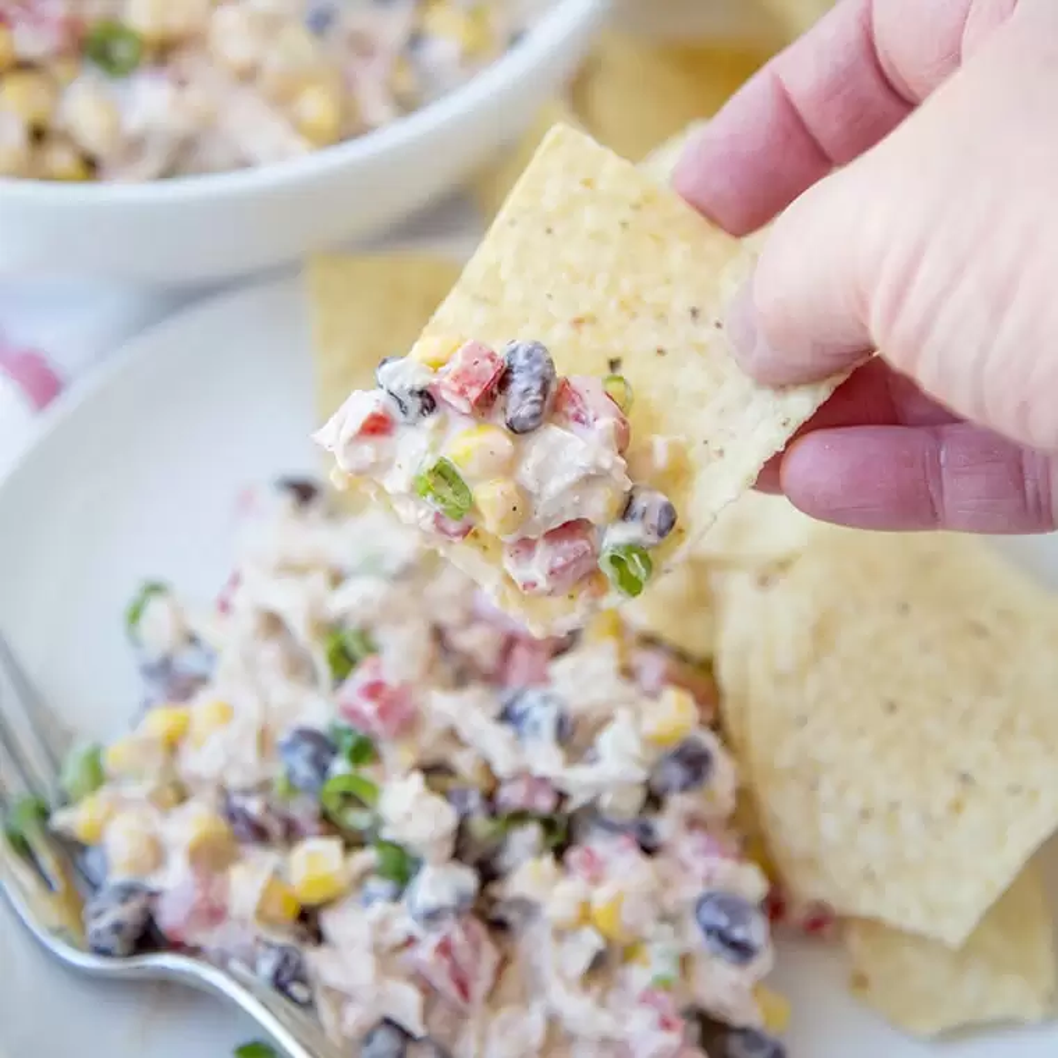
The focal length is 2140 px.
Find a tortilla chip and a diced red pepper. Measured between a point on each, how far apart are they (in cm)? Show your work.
Tortilla chip: at (628, 323), depth ~ 28.7 cm
Diced red pepper: at (458, 961), depth ~ 30.2 cm
Gap across the image ~ 9.1 cm
Depth gap = 30.2 - 28.7 = 1.5 cm
Straight-line distance = sqrt(gap across the image**2 + depth gap**2) = sqrt(9.1**2 + 1.5**2) = 9.2 cm
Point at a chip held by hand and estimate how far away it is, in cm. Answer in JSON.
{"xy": [572, 393], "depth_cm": 27.0}
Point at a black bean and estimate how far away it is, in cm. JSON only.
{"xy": [528, 384], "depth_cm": 26.2}
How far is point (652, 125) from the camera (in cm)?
39.3
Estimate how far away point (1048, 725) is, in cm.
31.7
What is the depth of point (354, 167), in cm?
35.5
